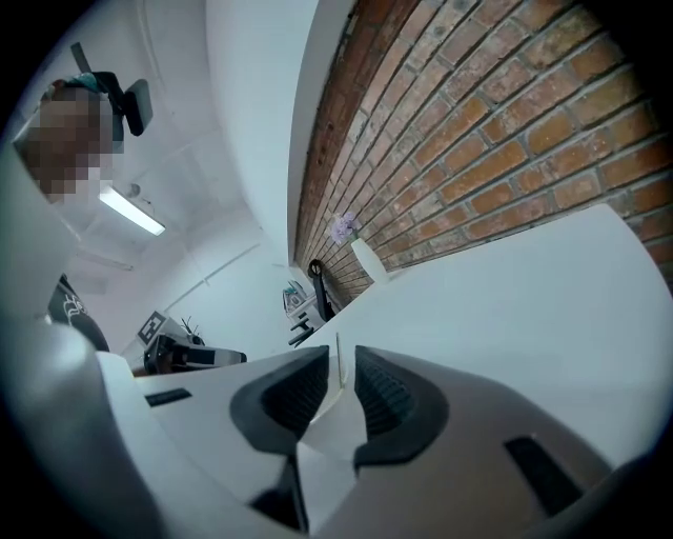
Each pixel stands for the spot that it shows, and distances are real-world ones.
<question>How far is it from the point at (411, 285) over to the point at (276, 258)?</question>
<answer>roughly 287 cm</answer>
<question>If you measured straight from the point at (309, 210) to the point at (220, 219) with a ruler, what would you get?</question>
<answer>Approximately 277 cm.</answer>
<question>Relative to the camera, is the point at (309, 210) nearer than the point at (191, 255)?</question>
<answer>Yes</answer>
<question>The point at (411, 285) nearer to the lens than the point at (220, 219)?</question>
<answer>Yes</answer>
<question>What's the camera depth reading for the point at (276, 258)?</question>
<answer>294 cm from the camera.</answer>
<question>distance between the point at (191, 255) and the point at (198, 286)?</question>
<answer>Looks like 65 cm.</answer>
